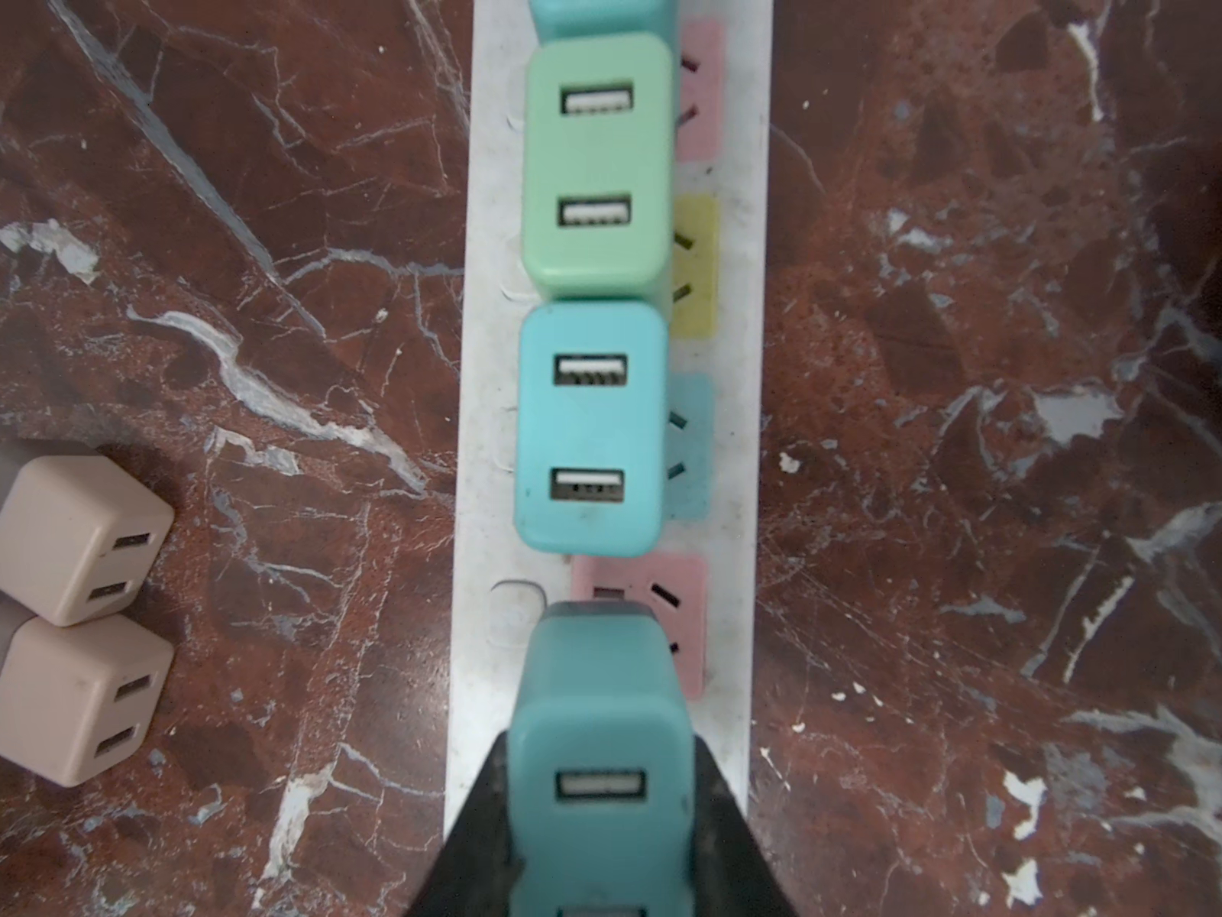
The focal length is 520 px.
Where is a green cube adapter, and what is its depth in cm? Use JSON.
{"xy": [599, 84], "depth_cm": 8.8}
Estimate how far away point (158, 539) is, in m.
0.178
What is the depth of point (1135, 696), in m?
0.142
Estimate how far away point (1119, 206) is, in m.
0.145
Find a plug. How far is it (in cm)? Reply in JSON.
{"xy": [59, 533], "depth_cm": 15.8}
